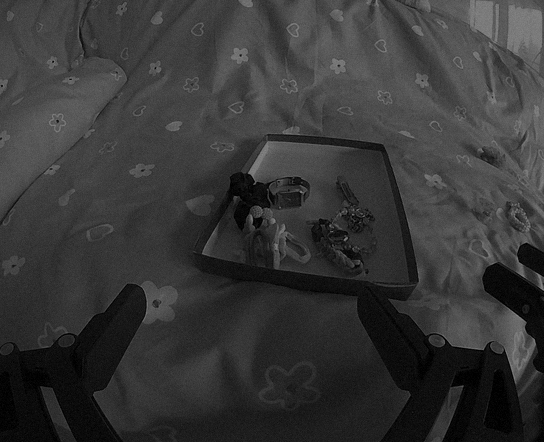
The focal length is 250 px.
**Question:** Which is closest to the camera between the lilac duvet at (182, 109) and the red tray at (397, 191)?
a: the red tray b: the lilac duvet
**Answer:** a

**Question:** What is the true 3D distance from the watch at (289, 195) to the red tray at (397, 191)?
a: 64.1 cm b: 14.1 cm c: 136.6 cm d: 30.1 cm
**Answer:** b

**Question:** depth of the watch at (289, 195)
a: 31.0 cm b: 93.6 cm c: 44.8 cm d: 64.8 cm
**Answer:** a

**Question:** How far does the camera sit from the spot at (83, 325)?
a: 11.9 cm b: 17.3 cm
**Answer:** b

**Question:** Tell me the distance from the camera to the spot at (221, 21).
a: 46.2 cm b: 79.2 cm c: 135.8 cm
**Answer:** a

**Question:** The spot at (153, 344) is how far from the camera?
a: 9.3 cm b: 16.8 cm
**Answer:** b

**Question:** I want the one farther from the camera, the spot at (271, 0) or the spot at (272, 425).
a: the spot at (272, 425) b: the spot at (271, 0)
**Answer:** b

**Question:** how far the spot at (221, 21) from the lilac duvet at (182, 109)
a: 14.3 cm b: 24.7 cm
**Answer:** b

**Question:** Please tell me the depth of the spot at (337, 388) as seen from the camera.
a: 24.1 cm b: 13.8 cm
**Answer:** b

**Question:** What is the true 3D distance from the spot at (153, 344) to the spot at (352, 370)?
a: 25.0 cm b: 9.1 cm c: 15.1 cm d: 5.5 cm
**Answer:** c

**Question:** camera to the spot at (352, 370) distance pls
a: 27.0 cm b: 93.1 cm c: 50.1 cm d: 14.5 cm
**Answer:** d

